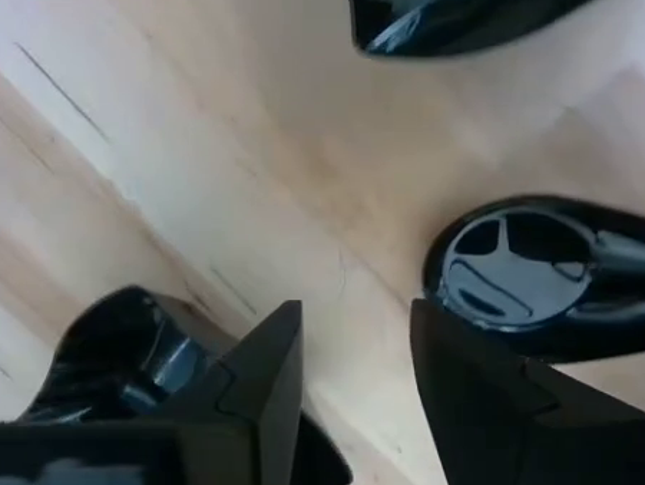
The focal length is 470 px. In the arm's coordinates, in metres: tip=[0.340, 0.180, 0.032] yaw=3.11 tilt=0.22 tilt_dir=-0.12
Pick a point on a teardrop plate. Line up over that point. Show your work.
Teardrop plate: pixel (584, 283)
Where the gripper would land: (384, 263)
Offset right in the picture ~ 0.055 m
Offset up in the picture ~ 0.001 m
Picture right, in the arm's axes = (cos(yaw), sin(yaw)) = (cos(3.11), sin(3.11)) = (-1.000, 0.032)
Picture up, in the arm's axes = (-sin(yaw), cos(yaw)) = (-0.032, -1.000)
Move = offset right * picture right + offset up * picture up = 0.055 * (-1.000, 0.032) + 0.001 * (-0.032, -1.000) = (-0.055, 0.001) m
New position = tip + move = (0.340, 0.180) + (-0.055, 0.001) = (0.285, 0.181) m
Distance to move = sqrt((-0.055)**2 + 0.001**2) = 0.055 m
Lined up before moving (within 0.02 m)? 0.055 >= 0.02, so no
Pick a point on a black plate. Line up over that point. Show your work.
Black plate: pixel (139, 335)
Where the gripper would land: (384, 263)
Offset right in the picture ~ -0.060 m
Offset up in the picture ~ -0.010 m
Picture right, in the arm's axes = (cos(yaw), sin(yaw)) = (cos(3.11), sin(3.11)) = (-1.000, 0.032)
Picture up, in the arm's axes = (-sin(yaw), cos(yaw)) = (-0.032, -1.000)
Move = offset right * picture right + offset up * picture up = -0.060 * (-1.000, 0.032) + (-0.010) * (-0.032, -1.000) = (0.060, 0.008) m
New position = tip + move = (0.340, 0.180) + (0.060, 0.008) = (0.400, 0.188) m
Distance to move = sqrt(0.060**2 + 0.008**2) = 0.061 m
Lined up before moving (within 0.02 m)? 0.061 >= 0.02, so no
